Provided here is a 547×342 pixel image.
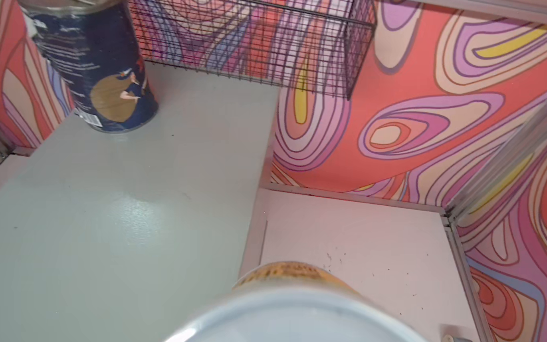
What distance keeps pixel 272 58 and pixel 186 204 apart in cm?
36.3

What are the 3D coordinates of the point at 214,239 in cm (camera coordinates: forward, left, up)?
(21.7, 4.7, -5.3)

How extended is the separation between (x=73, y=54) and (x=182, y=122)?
0.334 ft

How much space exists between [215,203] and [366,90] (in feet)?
1.350

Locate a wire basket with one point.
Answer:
(250, 10)

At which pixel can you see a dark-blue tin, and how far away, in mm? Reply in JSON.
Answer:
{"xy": [92, 52], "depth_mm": 227}

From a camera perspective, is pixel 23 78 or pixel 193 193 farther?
pixel 23 78

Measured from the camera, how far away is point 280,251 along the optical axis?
591mm

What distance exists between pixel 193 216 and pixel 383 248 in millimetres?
519

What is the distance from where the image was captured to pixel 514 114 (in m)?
0.513

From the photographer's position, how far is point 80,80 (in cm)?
23.8

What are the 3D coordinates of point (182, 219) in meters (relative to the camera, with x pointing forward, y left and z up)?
(0.227, 0.076, -0.038)

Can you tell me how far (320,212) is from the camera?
0.662 m

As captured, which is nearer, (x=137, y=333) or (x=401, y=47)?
(x=137, y=333)

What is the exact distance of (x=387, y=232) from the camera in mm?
638

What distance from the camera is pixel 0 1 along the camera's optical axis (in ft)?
1.652

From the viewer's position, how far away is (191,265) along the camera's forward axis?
8.01 inches

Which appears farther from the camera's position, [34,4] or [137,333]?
[34,4]

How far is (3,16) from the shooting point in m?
0.520
